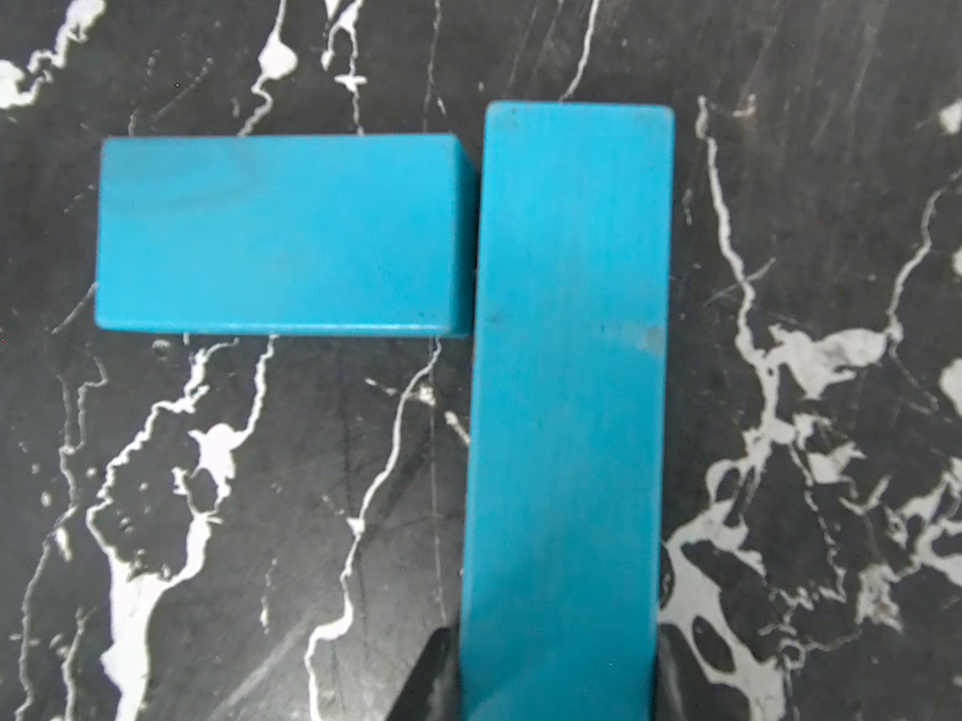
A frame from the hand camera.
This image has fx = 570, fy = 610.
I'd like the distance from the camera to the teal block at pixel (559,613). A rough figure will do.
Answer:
I'd estimate 3 inches.
